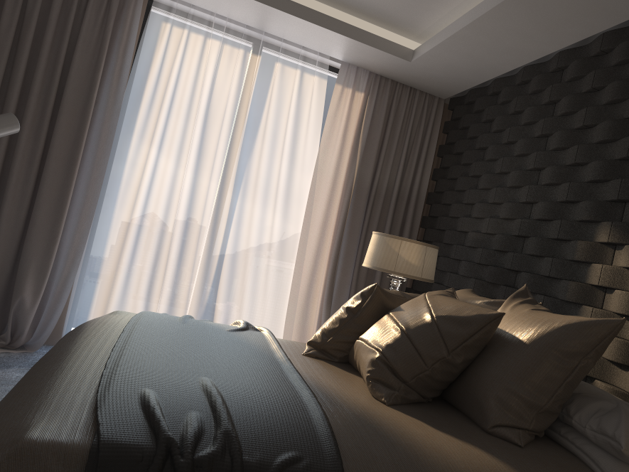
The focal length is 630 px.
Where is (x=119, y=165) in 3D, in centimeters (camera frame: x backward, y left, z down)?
(-440, 133, -48)

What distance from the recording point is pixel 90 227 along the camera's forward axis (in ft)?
14.1

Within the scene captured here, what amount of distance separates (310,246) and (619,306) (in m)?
2.70

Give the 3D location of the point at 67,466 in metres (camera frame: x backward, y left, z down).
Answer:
(-1.35, 0.51, 0.48)

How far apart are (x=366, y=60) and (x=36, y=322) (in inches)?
115

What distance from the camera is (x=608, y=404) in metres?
2.00

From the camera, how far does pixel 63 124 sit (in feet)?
13.6

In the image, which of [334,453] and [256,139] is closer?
[334,453]

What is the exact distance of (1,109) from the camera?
13.5 ft

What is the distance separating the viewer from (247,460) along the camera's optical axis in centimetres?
145

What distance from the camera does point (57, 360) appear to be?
202 centimetres

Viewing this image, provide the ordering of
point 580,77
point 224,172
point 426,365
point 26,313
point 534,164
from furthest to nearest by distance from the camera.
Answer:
point 224,172
point 26,313
point 534,164
point 580,77
point 426,365

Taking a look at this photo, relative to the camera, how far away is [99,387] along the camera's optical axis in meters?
1.68

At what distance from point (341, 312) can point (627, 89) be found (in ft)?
5.60

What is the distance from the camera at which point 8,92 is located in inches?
160

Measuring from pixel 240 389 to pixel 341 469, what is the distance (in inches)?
17.9

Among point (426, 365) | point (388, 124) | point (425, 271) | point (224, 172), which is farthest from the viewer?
point (388, 124)

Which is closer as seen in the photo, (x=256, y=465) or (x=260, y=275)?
(x=256, y=465)

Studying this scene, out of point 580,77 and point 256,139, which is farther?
point 256,139

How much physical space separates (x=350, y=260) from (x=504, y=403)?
2968mm

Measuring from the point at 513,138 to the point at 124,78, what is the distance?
260cm

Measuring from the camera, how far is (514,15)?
3215 mm

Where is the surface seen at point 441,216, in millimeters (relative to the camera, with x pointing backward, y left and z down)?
(-4681, -961, -148)
